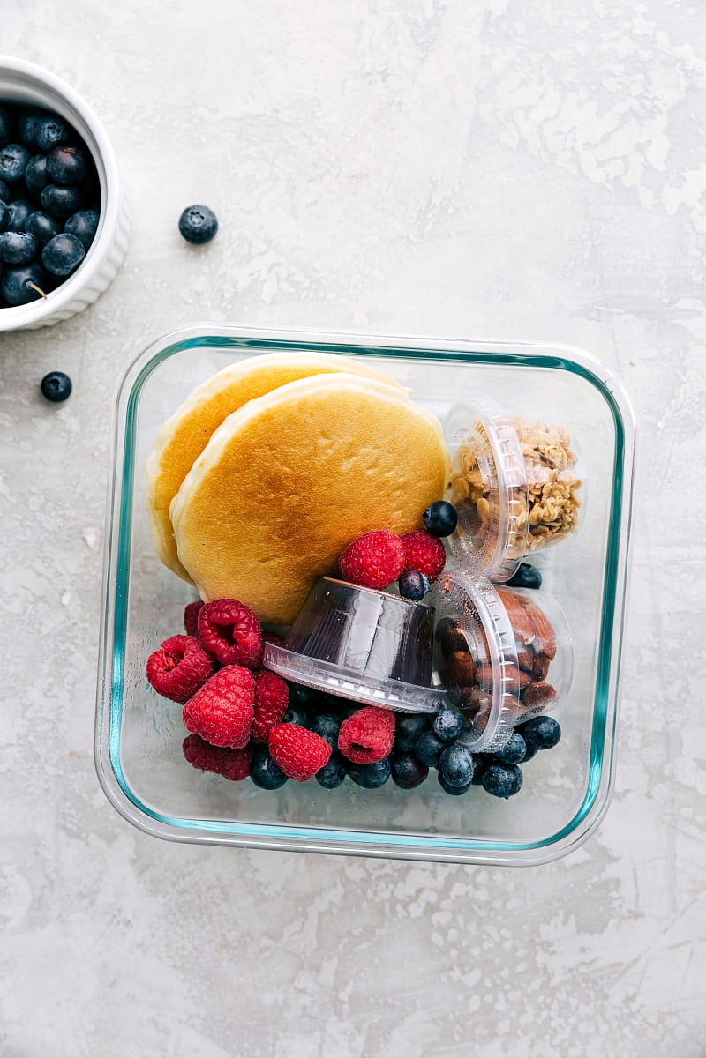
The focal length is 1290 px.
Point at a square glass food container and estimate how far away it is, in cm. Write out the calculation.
Pixel: (349, 806)
Opposite edges: (100, 772), (629, 472)
Span in pixels = sqrt((629 - 100)**2 + (772 - 472)**2) = 608 px
Physical span ~ 21.5 cm
Distance from the camera = focal length * physical span / span in pixels = 1290 * 21.5 / 608 = 45.6 cm
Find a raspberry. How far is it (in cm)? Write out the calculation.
Pixel: (223, 708)
Opposite edges: (207, 741), (242, 666)
Span in pixels = sqrt((242 - 207)**2 + (741 - 666)**2) = 83 px
Physical span ~ 2.6 cm
Distance from the camera = focal length * physical span / span in pixels = 1290 * 2.6 / 83 = 40.4 cm
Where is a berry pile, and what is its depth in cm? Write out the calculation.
Pixel: (314, 719)
Opposite edges: (149, 672), (521, 779)
Span in pixels = sqrt((521 - 149)**2 + (779 - 672)**2) = 387 px
Physical span ~ 12.7 cm
Distance from the camera = focal length * physical span / span in pixels = 1290 * 12.7 / 387 = 42.3 cm
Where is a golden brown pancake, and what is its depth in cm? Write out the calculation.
Pixel: (304, 488)
Opposite edges: (185, 566), (423, 409)
Span in pixels = sqrt((423 - 185)**2 + (566 - 409)**2) = 285 px
Physical span ~ 9.6 cm
Distance from the camera = focal length * physical span / span in pixels = 1290 * 9.6 / 285 = 43.5 cm
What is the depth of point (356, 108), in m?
0.494
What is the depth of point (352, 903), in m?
0.496
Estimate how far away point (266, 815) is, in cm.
45.6
